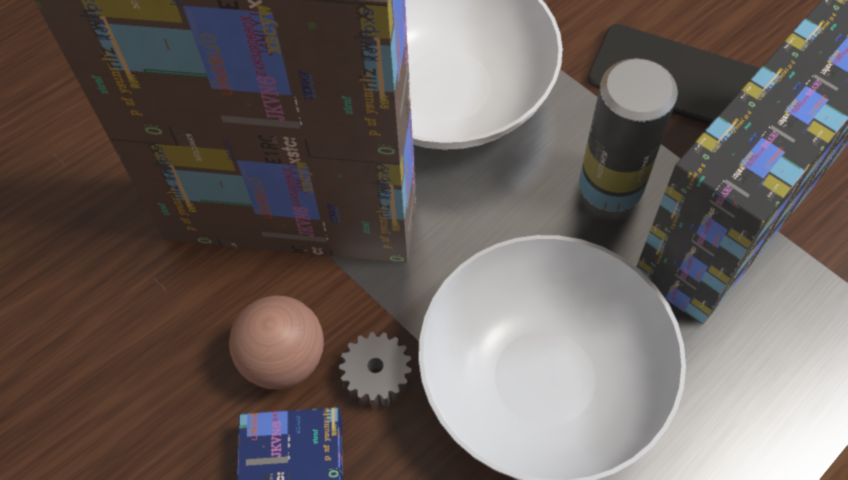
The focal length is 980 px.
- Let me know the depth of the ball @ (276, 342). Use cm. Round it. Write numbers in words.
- sixty-seven centimetres
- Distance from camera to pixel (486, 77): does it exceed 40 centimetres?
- yes
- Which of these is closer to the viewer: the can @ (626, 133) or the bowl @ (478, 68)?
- the can
